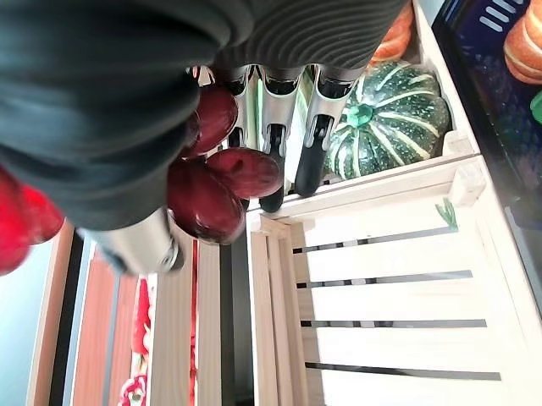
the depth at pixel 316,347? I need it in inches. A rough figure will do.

21

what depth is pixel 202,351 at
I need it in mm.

433

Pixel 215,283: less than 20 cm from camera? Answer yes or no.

No.

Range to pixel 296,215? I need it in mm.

526

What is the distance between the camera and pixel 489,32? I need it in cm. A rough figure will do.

48

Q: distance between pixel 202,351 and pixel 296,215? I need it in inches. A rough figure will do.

11

